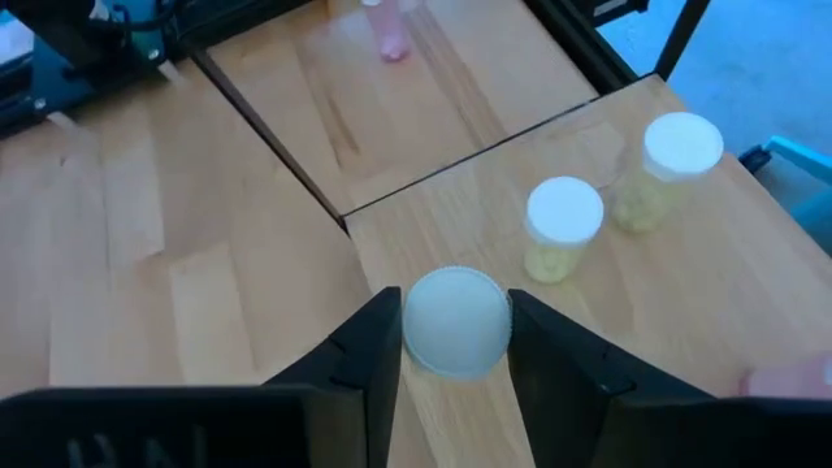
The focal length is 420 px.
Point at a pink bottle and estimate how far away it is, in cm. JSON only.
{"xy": [382, 21], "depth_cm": 33.7}
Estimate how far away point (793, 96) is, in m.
1.125
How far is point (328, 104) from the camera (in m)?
0.338
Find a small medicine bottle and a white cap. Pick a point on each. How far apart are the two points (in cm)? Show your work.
Small medicine bottle: pixel (683, 138), depth ≈ 15.3 cm
White cap: pixel (458, 311), depth ≈ 10.1 cm
Gap across the image ≈ 10.3 cm
Depth gap = 15.3 - 10.1 = 5.2 cm
Distance = √(gap across the image² + depth gap²) = √(10.3² + 5.2²) = 11.5 cm
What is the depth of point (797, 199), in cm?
103.8
